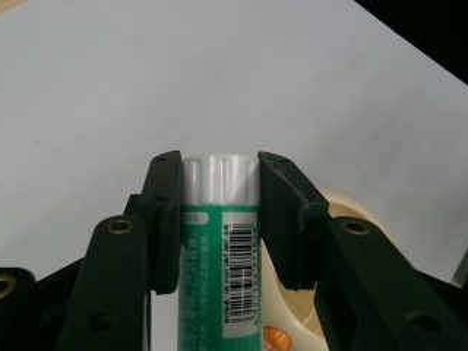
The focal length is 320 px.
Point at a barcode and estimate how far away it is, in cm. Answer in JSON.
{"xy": [242, 287], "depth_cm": 8.5}
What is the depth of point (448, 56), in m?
0.620
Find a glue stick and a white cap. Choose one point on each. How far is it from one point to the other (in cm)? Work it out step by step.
Glue stick: at (220, 293), depth ≈ 8.3 cm
White cap: at (221, 176), depth ≈ 9.1 cm
Difference across the image ≈ 3.1 cm
Depth difference = 9.1 − 8.3 = 0.8 cm
Total distance = √(difference across the image² + depth difference²) = √(3.1² + 0.8²) = 3.2 cm
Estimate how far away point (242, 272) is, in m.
0.086
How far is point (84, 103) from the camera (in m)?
0.301
